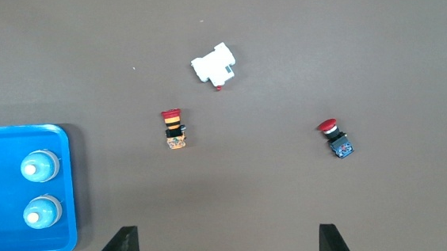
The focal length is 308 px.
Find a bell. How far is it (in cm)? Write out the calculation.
Pixel: (39, 165)
Edge pixels: (40, 150), (40, 182)
Apparent size = 182 − 150 = 32 px
Actual size ≈ 6.3 cm
Distance = focal length × actual size / apparent size = 308 × 6.3 / 32 = 60.6 cm
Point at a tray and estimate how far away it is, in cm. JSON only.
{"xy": [12, 193], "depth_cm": 62.1}
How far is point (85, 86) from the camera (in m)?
0.618
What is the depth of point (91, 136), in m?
0.623
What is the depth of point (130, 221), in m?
0.635
